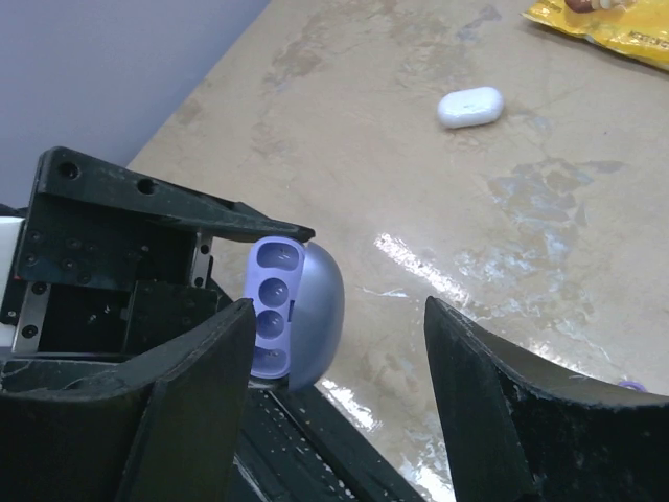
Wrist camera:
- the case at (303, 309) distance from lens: 6.7in
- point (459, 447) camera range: 4.1in
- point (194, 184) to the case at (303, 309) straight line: 17.8in
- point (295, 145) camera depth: 20.5in
